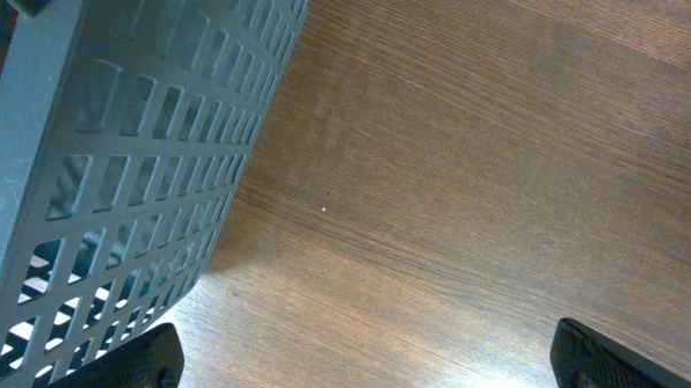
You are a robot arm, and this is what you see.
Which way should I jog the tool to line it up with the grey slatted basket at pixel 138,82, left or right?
Left
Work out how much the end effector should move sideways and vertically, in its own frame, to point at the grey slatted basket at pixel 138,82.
Left: 9.4 cm, then up: 5.2 cm
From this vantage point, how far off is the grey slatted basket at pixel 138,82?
15.2 cm
